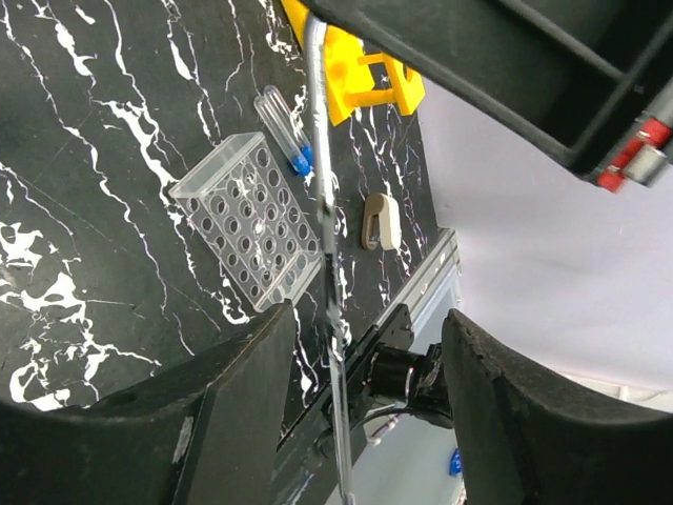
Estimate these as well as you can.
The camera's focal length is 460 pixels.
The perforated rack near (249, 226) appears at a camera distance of 0.384 m.
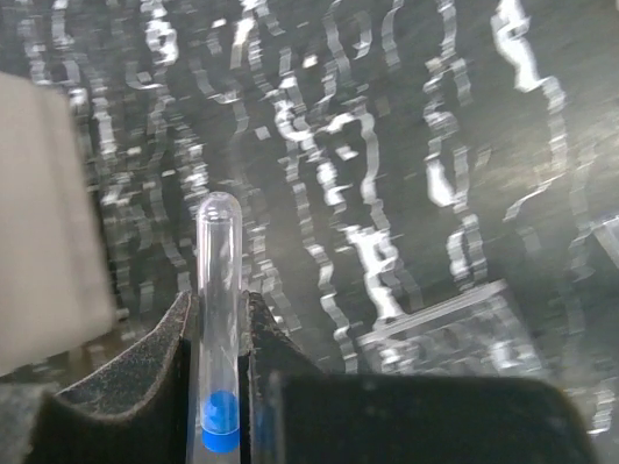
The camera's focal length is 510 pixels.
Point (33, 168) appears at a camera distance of 0.418 m.
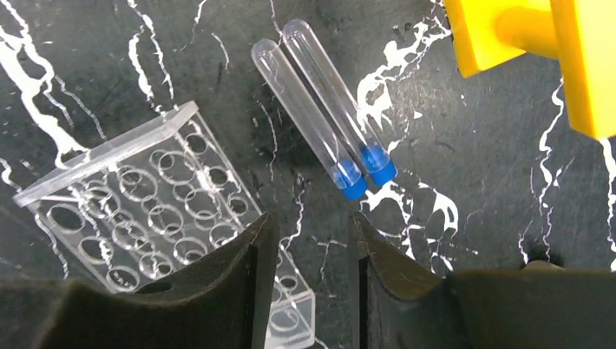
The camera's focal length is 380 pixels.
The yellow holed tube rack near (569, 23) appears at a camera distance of 0.076 m.
